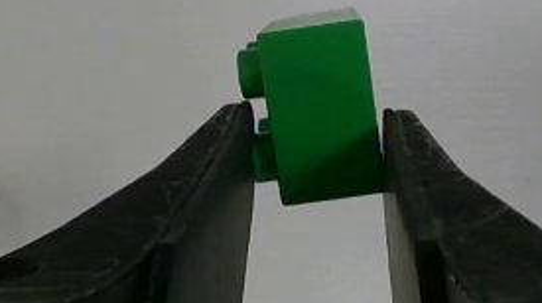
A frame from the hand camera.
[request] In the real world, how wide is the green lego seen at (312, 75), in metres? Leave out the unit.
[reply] 0.021
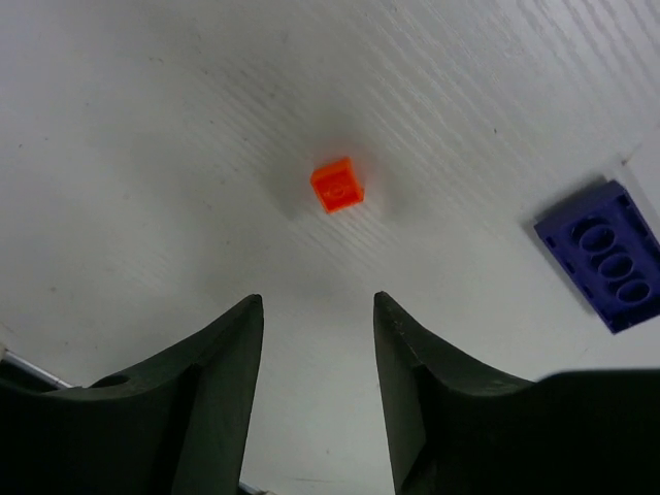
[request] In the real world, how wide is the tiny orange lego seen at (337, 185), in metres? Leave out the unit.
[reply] 0.017
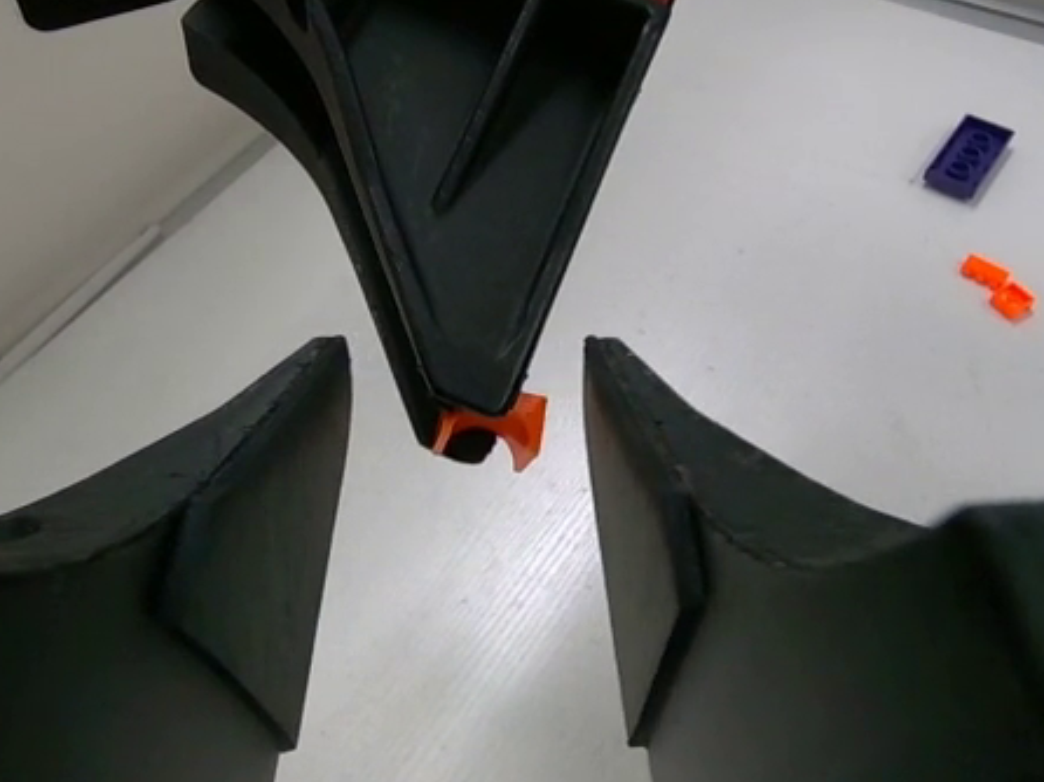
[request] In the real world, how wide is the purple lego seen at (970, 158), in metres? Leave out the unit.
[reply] 0.035
